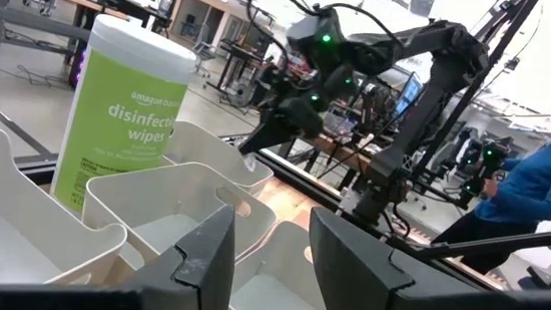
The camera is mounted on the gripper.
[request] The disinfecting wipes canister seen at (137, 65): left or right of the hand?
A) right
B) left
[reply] B) left
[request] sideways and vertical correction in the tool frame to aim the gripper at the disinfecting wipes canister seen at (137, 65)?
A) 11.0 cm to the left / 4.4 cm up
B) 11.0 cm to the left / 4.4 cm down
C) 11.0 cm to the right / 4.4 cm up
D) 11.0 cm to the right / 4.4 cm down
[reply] A) 11.0 cm to the left / 4.4 cm up
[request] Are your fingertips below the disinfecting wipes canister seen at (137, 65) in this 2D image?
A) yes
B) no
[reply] A) yes
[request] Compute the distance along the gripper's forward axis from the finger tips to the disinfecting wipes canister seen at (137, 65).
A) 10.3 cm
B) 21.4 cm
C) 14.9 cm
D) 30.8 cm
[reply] B) 21.4 cm
